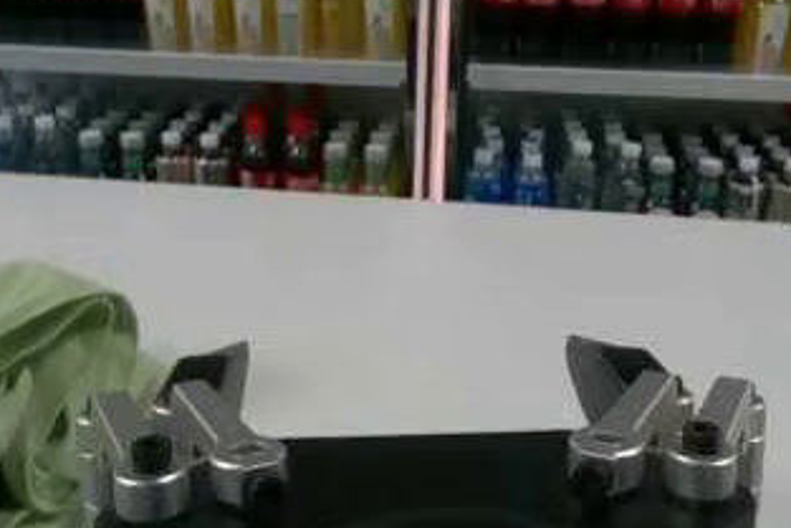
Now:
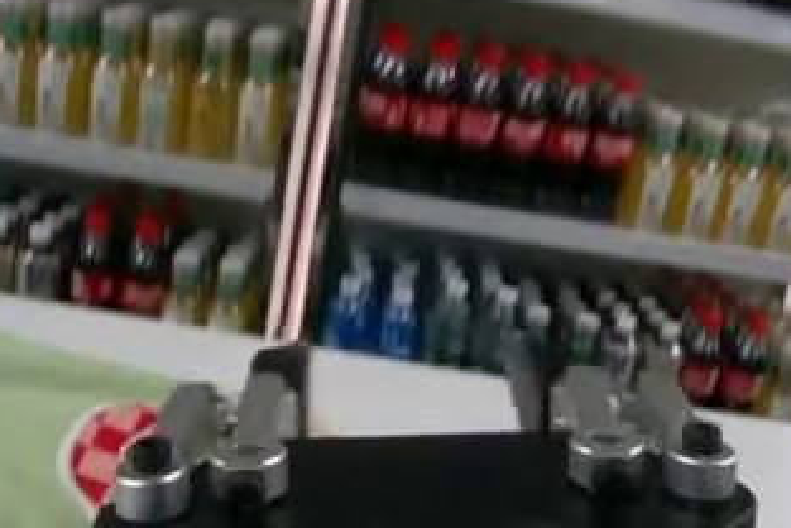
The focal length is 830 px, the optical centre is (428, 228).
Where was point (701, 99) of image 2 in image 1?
out of view
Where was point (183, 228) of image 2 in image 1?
[328, 121]
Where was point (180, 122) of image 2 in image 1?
[314, 24]
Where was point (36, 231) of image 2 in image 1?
[205, 139]
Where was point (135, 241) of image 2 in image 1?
[288, 138]
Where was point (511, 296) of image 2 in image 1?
[635, 150]
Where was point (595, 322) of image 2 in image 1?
[718, 165]
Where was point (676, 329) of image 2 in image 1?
out of view
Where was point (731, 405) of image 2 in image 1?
out of view
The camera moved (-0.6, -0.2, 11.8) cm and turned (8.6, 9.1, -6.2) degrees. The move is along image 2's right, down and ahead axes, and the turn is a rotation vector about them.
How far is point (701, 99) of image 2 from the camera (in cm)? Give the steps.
Match in image 1: out of view, so can't triangulate
Depth by eye ≈ 157.1 cm
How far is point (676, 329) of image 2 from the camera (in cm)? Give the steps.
Match in image 1: out of view, so can't triangulate
Depth by eye ≈ 131.8 cm
